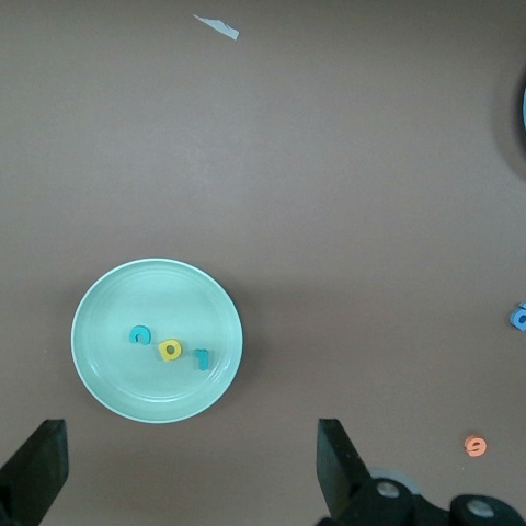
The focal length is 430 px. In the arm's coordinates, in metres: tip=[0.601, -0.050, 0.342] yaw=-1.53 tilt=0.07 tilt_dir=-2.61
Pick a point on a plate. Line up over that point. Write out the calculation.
Plate: at (167, 296)
Going straight down, the gripper lands at: (201, 279)
Error right in the picture ≈ -0.042 m
Error up in the picture ≈ -0.022 m
Picture right, in the arm's axes = (cos(yaw), sin(yaw)) = (cos(-1.53), sin(-1.53)) = (0.041, -0.999)
Picture up, in the arm's axes = (-sin(yaw), cos(yaw)) = (0.999, 0.041)
Move = error right * picture right + error up * picture up = -0.042 * (0.041, -0.999) + (-0.022) * (0.999, 0.041) = (-0.024, 0.041) m
New position = tip + move = (0.601, -0.050) + (-0.024, 0.041) = (0.577, -0.009) m
Distance to move = sqrt((-0.024)^2 + 0.041^2) = 0.048 m
Lined up before moving (within 0.02 m)? 0.048 >= 0.02, so no
